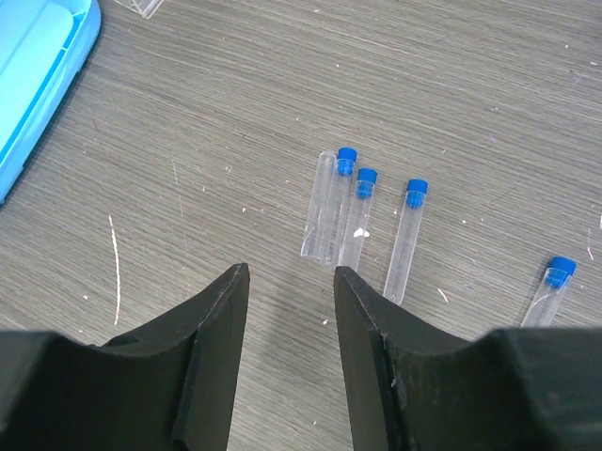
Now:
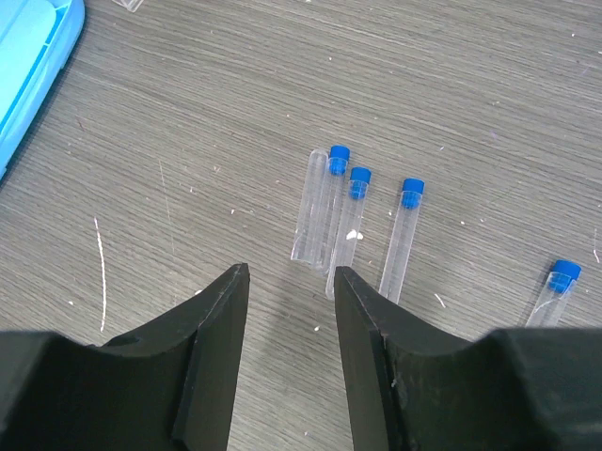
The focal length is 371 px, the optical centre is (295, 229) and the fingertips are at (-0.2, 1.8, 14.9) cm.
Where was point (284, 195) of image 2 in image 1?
[293, 194]
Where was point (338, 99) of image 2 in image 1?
[345, 103]
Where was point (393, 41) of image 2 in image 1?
[397, 50]
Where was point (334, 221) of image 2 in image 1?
[342, 219]
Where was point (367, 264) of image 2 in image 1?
[373, 260]
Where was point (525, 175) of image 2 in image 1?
[522, 177]
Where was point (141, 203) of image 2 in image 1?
[155, 201]
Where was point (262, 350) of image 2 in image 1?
[272, 343]
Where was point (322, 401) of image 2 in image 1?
[330, 392]
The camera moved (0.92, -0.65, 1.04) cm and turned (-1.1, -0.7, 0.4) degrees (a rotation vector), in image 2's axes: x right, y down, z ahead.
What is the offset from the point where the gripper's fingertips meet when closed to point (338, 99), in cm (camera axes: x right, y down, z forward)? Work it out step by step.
In image 1: (345, 103)
Lens distortion: small
With the camera's turn undone = (345, 103) rotated by (1.1, 0.7, -0.4) degrees = (349, 94)
Parallax in x = 349 - 338 = 11 px
Pixels from centre = 349 - 295 = 54 px
Depth = (focal length * move right - pixels from centre * move ahead) / parallax = (371 * 0.92 - 54 * 1.04) / 11 = (341.32 - 56.16) / 11 = 285.16 / 11 = 25.9 cm
Right of the camera = (x - centre x) * depth / focal length = (338 - 295) * 25.9 / 371 = 3.0 cm
Down from the camera = (y - centre y) * depth / focal length = (99 - 229) * 25.9 / 371 = -9.1 cm
Offset = (right, down, depth) - fingertips = (3.0, -9.1, 25.9) - (-0.2, 1.8, 14.9) = (3.2, -10.9, 11.0) cm
Between the fingers? no
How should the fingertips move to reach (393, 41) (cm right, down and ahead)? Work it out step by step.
In image 1: (397, 50)
Lens distortion: small
With the camera's turn undone = (397, 50) rotated by (1.1, 0.7, -0.4) degrees = (402, 40)
Parallax in x = 402 - 393 = 9 px, too small to triangulate
Depth by eye: about 26.2 cm
Right of the camera = (x - centre x) * depth / focal length = (393 - 295) * 26.2 / 371 = 6.9 cm
Down from the camera = (y - centre y) * depth / focal length = (41 - 229) * 26.2 / 371 = -13.3 cm
Offset = (right, down, depth) - fingertips = (6.9, -13.3, 26.2) - (-0.2, 1.8, 14.9) = (7.1, -15.1, 11.3) cm
Between the fingers? no
